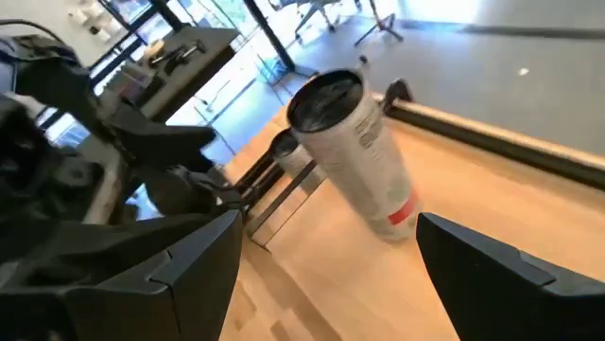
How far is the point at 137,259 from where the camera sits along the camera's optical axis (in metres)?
0.180

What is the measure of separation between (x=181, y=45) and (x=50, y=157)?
0.891 m

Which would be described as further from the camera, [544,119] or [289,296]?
[544,119]

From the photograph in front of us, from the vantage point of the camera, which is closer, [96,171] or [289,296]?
[96,171]

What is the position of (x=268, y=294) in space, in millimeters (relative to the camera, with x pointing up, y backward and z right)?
(-198, -491, -64)

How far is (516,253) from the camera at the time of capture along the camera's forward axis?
0.074 m

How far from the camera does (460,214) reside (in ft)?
0.877

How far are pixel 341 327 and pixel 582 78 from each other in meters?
1.696

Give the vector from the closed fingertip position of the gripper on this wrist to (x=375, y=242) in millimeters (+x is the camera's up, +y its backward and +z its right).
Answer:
(-49, -182, 53)

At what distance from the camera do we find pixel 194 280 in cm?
6.9

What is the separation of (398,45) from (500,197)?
2.158 meters

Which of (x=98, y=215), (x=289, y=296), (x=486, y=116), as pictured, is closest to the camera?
(x=98, y=215)

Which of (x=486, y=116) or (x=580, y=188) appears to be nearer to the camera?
(x=580, y=188)

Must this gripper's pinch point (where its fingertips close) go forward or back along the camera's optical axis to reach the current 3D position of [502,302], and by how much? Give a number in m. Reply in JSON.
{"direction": "back", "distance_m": 0.041}

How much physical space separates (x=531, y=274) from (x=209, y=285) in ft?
0.241

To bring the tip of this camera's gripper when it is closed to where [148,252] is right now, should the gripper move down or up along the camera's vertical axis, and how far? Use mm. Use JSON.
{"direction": "down", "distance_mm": 30}

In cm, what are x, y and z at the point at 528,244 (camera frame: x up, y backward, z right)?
(-5.6, -22.9, 16.6)

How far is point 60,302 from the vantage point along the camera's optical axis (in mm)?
35

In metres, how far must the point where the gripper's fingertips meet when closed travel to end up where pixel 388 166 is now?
0.114

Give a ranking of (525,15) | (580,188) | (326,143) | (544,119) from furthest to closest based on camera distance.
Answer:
(525,15), (544,119), (580,188), (326,143)

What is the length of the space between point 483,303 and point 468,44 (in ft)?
6.960

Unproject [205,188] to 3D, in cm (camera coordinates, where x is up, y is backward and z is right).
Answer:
(-3.5, -58.0, -19.5)

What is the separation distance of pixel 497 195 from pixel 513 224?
1.10 inches

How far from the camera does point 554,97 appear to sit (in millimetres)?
1357

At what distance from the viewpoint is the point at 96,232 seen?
0.561ft

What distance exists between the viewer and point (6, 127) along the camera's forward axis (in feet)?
0.590

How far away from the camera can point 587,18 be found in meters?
1.519
